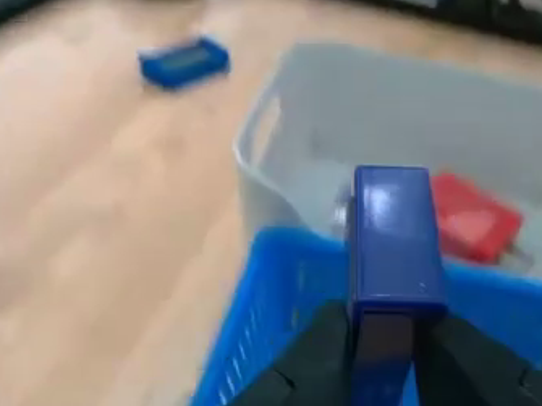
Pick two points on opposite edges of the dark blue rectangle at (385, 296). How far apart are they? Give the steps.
True size ≈ 1.7 cm
Opposite edges: (349, 297), (443, 295)
Size in the image = √((443 - 349)² + (297 - 295)²) = 94 px
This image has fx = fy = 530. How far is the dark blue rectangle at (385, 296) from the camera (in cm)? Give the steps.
Depth = focal length · true size / size in the image = 530 · 1.7 / 94 = 9.6 cm
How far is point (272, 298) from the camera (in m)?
0.218
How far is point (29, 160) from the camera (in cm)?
31.2
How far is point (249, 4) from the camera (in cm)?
52.8
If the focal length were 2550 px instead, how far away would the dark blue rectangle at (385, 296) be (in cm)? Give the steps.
Depth = focal length · true size / size in the image = 2550 · 1.7 / 94 = 46.1 cm
